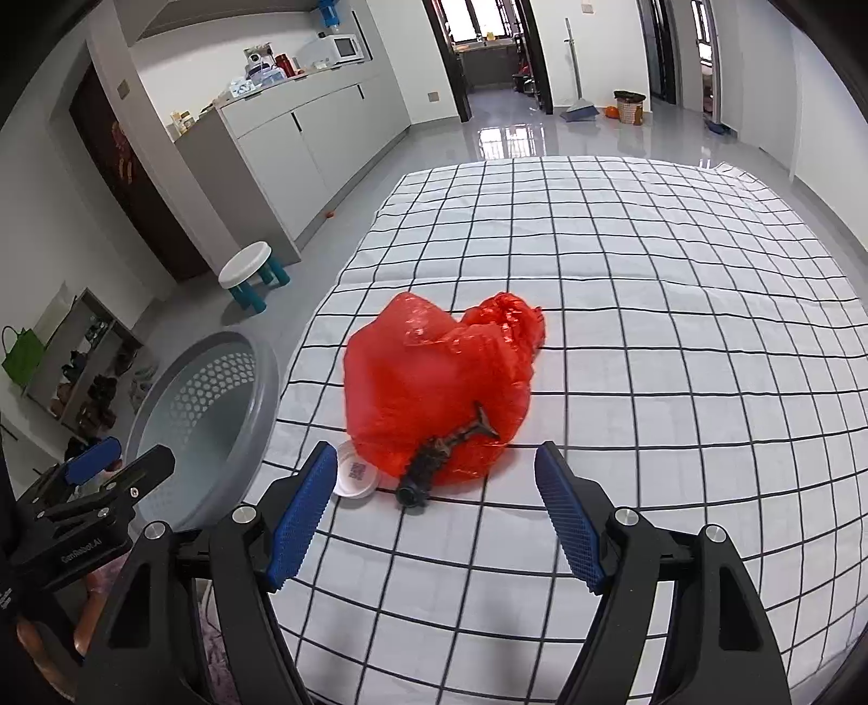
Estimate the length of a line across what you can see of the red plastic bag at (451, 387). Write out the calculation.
Real size: about 10.6 cm
Opposite edges: (345, 388), (529, 387)
Size in pixels = sqrt((529 - 345)^2 + (388 - 387)^2) = 184 px
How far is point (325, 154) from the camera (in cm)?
144.9
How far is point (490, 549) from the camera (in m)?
0.17
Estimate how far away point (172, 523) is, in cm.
26.8
